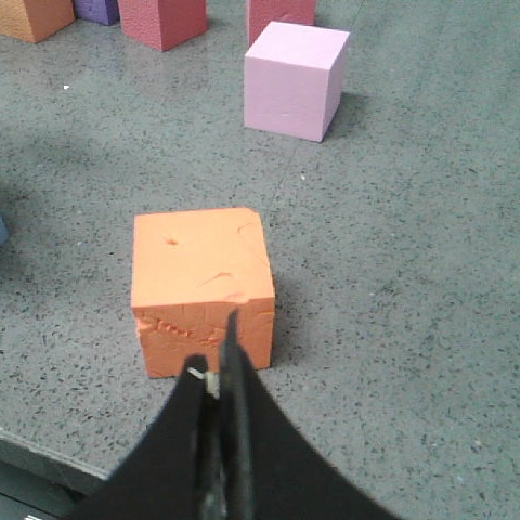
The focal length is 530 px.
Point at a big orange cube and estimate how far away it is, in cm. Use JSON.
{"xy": [200, 265], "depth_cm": 24.4}
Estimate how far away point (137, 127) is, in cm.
43.0
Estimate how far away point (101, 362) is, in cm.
27.9
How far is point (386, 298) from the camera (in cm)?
30.2
